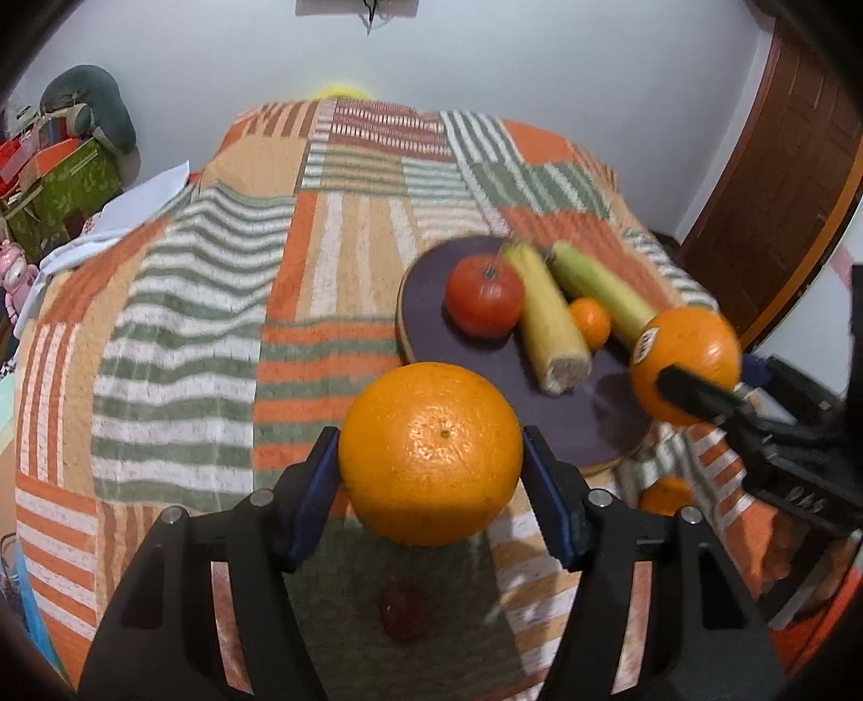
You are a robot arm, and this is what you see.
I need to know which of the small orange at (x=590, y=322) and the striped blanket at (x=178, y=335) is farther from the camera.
the small orange
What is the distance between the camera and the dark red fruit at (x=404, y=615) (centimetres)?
10.0 cm
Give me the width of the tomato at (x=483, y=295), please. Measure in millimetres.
47 mm
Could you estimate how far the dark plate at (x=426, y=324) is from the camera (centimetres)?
19.2 cm
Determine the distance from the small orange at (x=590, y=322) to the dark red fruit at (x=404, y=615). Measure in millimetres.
198 mm
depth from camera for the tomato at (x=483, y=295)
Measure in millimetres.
177 mm
